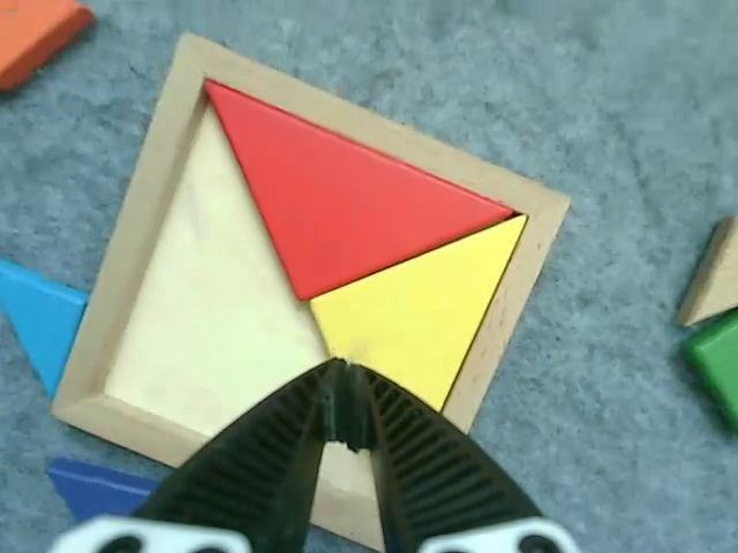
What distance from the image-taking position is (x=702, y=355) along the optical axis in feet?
0.500

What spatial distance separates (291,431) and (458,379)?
0.069m

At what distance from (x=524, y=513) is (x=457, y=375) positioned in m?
0.076

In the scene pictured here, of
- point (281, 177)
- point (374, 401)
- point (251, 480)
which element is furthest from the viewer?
point (281, 177)

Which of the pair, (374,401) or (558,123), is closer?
(374,401)

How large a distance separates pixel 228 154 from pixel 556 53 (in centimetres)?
10.2

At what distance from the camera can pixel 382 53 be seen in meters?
0.155

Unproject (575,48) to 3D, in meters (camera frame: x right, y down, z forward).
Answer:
(0.058, -0.068, 0.155)

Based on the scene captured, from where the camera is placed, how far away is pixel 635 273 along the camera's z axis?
0.160 metres

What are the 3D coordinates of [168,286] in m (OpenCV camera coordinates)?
(-0.065, 0.003, 0.160)

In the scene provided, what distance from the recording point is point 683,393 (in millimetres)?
163

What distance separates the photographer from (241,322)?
0.160m

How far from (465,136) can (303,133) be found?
0.048 metres

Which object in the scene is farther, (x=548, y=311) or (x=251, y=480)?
(x=548, y=311)

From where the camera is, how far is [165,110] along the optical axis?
14.9 cm

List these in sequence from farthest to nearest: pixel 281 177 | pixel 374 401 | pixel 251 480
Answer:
1. pixel 281 177
2. pixel 374 401
3. pixel 251 480

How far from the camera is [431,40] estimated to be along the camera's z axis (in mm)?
155

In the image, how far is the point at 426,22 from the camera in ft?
0.506

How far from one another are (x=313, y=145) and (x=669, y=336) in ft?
0.404

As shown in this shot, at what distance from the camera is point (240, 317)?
0.526 ft

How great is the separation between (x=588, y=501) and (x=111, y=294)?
0.525 ft

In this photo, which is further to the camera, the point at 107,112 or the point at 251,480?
the point at 107,112

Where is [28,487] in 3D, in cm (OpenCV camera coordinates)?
(-11.4, 6.8, 16.7)
